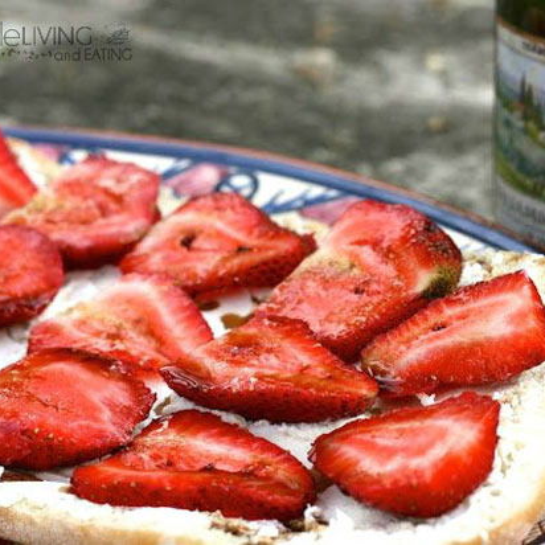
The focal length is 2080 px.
Give me the depth of the strawberry slice near (x=199, y=471). Report lengths in centimeters. Roughly is fine. Tell me briefly.
From where the picture was taken, the strawberry slice near (x=199, y=471) is about 32 centimetres away.
depth check: point (x=537, y=114) vs point (x=491, y=334), which is farther
Tell me briefly.
Depth comparison of point (x=537, y=114) and point (x=491, y=334): the farther is point (x=537, y=114).
What distance separates point (x=315, y=307) from the camera? Report lengths in centimeters. Roughly is fine. Tell me briefly.
In this image, the depth of point (x=315, y=307) is roughly 36 centimetres.
Give the depth of point (x=327, y=409) relative to the camera. Report lengths in centimeters. Roughly is fine. Tell me briefly.
The range from the camera to point (x=327, y=409) is 33 centimetres.
